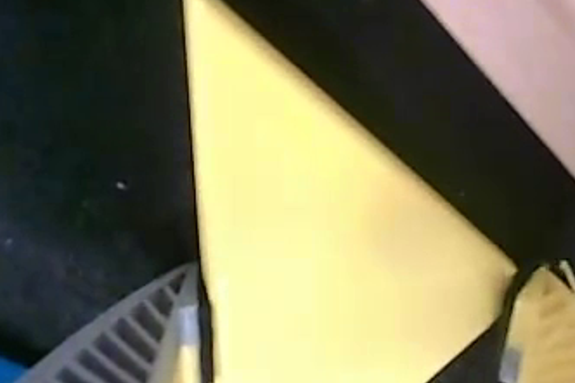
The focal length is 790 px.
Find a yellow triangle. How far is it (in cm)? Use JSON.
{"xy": [350, 283], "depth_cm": 11.1}
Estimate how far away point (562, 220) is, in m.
0.114
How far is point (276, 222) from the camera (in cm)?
10.7
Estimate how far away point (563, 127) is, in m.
0.101
